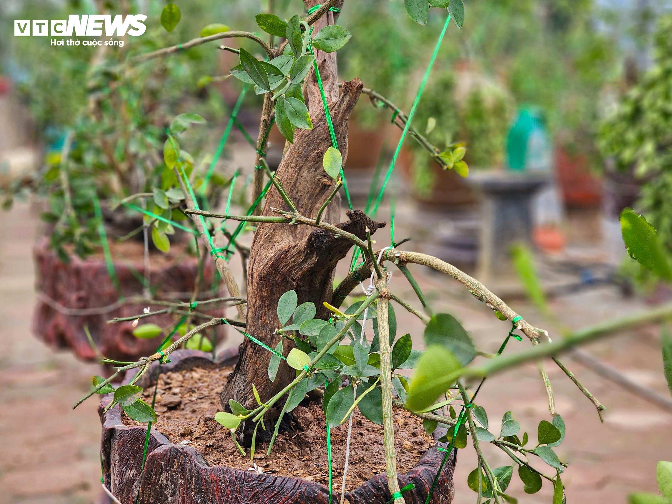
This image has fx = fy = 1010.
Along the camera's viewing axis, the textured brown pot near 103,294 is 2026 mm out.
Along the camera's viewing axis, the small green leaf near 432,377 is 787 mm out.
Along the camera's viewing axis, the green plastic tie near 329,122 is 1146 mm out.
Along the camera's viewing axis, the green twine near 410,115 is 1204 mm out.
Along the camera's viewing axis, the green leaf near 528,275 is 737 mm out.
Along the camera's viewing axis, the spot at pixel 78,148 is 2241 mm out.
